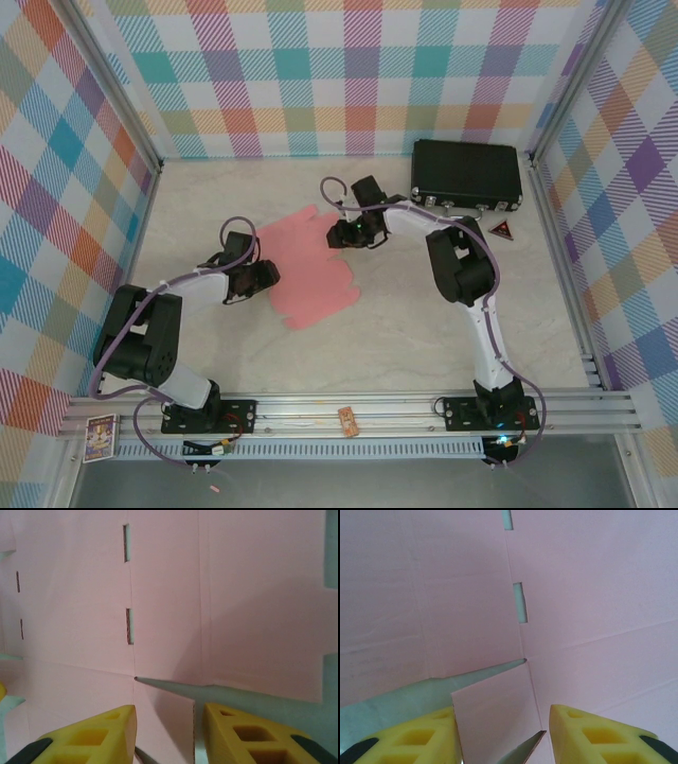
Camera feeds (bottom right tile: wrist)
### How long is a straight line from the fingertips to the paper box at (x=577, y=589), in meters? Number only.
0.077

